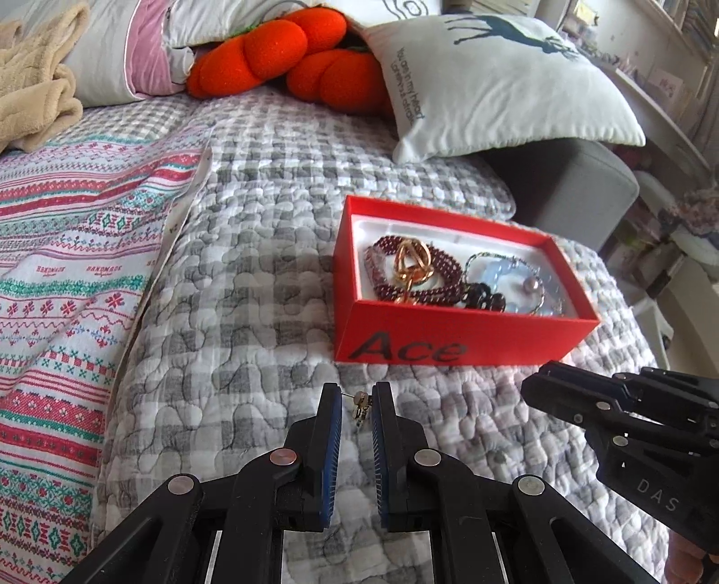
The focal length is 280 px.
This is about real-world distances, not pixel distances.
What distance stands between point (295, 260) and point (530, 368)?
0.198 m

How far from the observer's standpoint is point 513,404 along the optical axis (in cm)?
20.3

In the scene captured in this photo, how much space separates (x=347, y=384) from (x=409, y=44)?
0.500 meters

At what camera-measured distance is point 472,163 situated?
50.5 cm

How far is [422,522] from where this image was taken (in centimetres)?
6.5

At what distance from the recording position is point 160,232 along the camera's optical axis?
269 mm

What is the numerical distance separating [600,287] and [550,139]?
0.221 m

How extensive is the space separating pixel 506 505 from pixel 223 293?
0.203m

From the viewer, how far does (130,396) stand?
16.1 centimetres

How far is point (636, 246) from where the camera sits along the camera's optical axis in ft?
3.516

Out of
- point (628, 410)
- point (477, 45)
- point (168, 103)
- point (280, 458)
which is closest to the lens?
point (280, 458)

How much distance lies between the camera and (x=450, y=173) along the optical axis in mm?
444

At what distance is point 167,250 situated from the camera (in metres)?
0.256

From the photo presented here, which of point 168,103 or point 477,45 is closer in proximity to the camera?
point 477,45

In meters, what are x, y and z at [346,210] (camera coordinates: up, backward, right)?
(0.059, -0.209, -0.009)

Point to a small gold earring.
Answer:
(360, 406)

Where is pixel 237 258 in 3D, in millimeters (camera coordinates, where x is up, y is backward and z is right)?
(33, -235, -92)

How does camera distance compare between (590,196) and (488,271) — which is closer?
(488,271)
